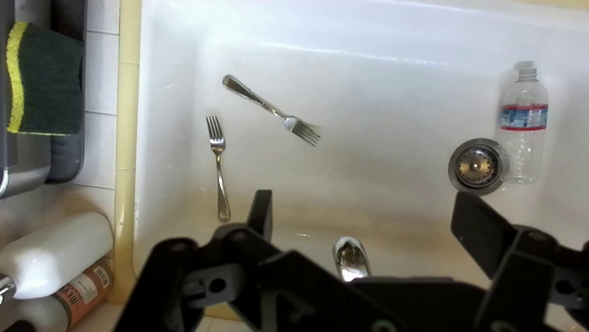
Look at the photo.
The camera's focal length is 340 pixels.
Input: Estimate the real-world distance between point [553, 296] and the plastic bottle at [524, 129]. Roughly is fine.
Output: 0.56 m
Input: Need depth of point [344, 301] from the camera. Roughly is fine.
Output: 0.08 m
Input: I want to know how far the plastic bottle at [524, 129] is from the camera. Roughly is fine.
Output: 0.57 m
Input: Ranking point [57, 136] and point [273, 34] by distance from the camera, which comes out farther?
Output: point [273, 34]
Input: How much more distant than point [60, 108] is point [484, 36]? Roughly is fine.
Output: 0.15 m
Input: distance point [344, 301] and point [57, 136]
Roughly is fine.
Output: 0.49 m
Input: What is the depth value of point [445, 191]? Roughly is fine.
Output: 0.66 m
